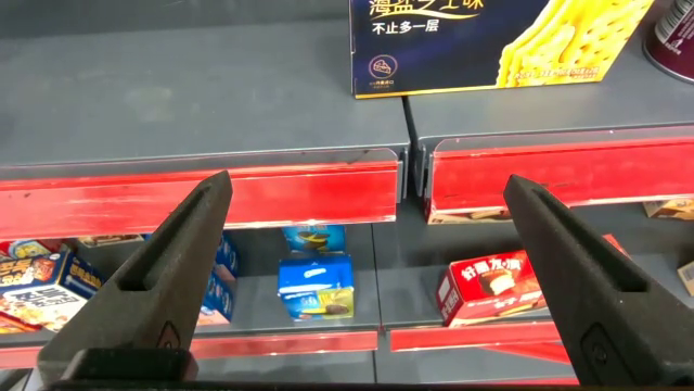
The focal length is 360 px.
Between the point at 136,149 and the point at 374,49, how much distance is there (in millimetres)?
153

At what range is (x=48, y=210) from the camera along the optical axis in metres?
0.210

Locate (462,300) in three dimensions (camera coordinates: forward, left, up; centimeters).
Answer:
(46.1, -15.3, -13.8)

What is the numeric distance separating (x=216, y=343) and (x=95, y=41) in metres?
0.439

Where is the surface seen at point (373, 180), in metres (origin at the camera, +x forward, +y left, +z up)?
(0.206, -0.016, 0.008)

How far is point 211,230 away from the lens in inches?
4.12

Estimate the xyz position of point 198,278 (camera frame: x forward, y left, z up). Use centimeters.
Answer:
(9.5, 3.9, -2.3)

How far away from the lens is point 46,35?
28.2 centimetres

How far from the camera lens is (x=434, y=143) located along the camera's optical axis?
20.5 cm

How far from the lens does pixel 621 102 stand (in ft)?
0.697

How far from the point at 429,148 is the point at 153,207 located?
0.168 m

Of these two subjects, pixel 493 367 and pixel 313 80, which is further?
pixel 493 367

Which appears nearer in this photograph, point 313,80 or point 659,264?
point 313,80

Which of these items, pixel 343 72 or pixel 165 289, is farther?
pixel 343 72

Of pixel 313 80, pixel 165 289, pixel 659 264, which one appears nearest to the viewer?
pixel 165 289

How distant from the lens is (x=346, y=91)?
0.760 ft

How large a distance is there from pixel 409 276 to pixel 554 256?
500 millimetres

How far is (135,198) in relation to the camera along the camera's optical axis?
209 mm

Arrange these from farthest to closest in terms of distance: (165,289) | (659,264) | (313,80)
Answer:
(659,264), (313,80), (165,289)

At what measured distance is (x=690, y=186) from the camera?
0.212 m

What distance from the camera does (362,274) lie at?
23.06 inches

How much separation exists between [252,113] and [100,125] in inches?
3.86

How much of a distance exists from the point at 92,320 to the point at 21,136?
228 millimetres
